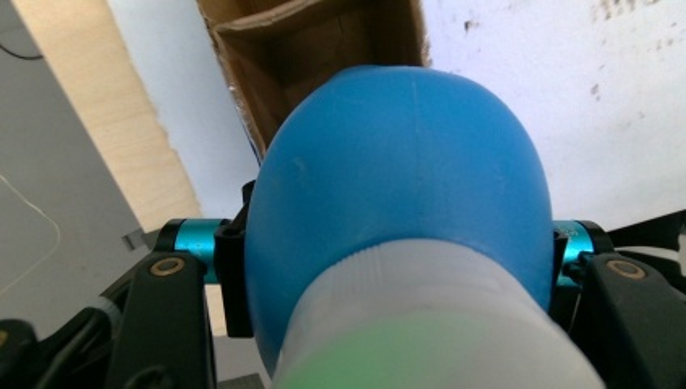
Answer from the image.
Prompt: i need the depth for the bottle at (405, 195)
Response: 7.9 cm

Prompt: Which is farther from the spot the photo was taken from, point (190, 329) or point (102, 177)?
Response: Point (102, 177)

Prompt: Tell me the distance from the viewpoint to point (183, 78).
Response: 33.5 cm

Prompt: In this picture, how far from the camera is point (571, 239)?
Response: 10.0 cm

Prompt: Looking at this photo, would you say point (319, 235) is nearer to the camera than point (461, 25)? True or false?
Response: True

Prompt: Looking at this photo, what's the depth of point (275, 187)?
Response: 8.7 cm

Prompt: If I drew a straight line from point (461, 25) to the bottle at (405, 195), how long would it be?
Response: 30.1 cm

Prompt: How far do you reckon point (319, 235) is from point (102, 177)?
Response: 127.8 cm

